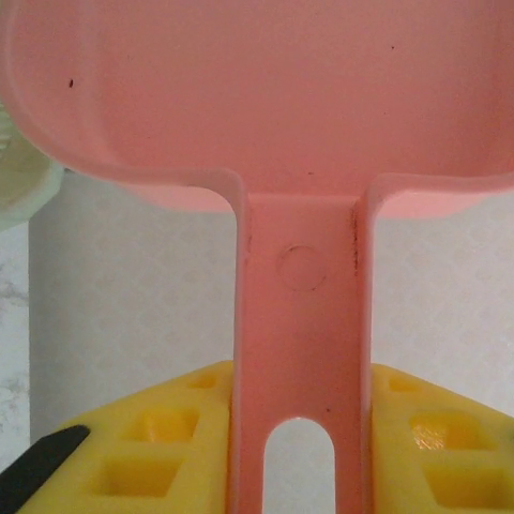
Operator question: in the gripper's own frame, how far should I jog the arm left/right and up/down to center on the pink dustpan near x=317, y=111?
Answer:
right by 3mm, then up by 49mm
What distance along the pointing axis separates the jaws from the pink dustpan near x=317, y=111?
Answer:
about 57mm
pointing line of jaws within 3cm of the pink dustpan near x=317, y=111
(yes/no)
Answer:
no
